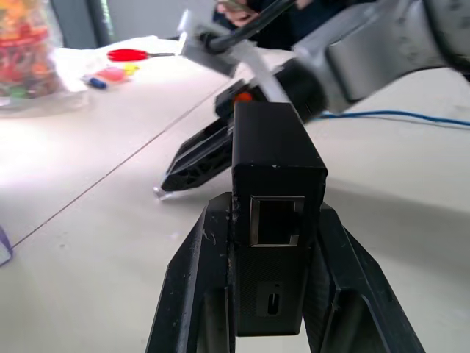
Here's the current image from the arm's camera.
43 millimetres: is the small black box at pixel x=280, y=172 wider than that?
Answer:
No
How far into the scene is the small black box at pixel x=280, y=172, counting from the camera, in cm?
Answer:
6.5 centimetres
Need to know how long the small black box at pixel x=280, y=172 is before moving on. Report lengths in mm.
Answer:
74 millimetres
